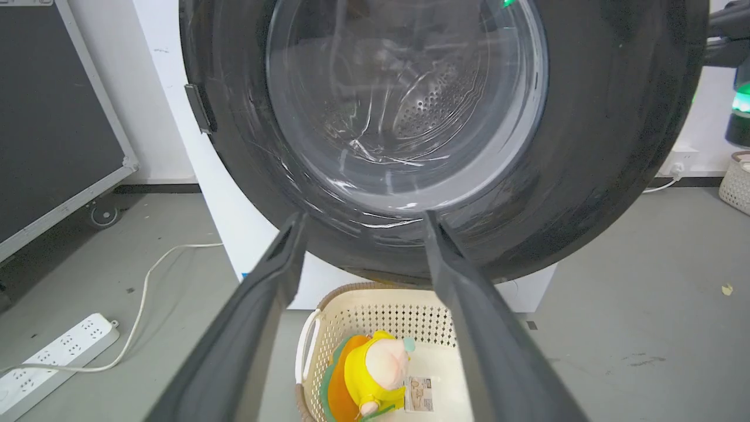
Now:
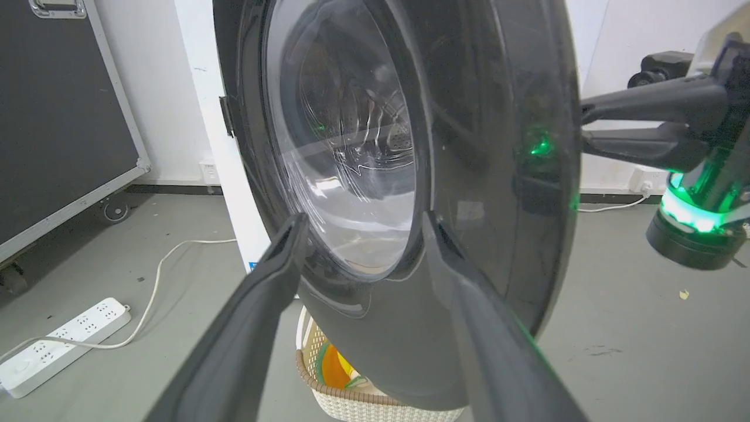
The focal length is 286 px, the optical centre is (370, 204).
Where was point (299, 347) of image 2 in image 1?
[298, 380]
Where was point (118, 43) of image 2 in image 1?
[92, 32]
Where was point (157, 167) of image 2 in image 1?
[146, 165]
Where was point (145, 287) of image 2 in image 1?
[134, 299]
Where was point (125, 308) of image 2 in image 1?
[113, 325]
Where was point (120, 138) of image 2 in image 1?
[102, 136]
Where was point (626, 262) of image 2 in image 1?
[661, 255]
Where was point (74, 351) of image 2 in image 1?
[56, 376]
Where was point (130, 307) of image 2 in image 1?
[118, 323]
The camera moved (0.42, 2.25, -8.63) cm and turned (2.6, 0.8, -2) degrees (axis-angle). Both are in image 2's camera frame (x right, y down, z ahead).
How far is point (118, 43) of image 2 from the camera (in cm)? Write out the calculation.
Match in image 1: (92, 32)
Lens distortion: too large to triangulate
Depth by eye ≈ 93.7 cm
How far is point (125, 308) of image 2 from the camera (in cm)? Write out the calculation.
Match in image 1: (113, 325)
Lens distortion: too large to triangulate
Depth by eye ≈ 69.0 cm
